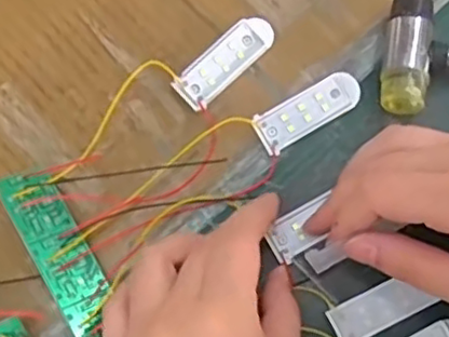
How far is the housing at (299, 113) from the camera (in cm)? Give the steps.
Opposite edges: (260, 140), (359, 83)
Real span ≈ 5.8 cm
Span in pixels = √((359 − 260)² + (140 − 83)²) = 114 px
Focal length ≈ 690 px
Depth = focal length × real span / span in pixels = 690 × 5.8 / 114 = 35.1 cm
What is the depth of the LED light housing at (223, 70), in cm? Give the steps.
Opposite edges: (183, 100), (267, 21)
Real span ≈ 5.9 cm
Span in pixels = √((267 − 183)² + (100 − 21)²) = 115 px
Depth = focal length × real span / span in pixels = 690 × 5.9 / 115 = 35.4 cm
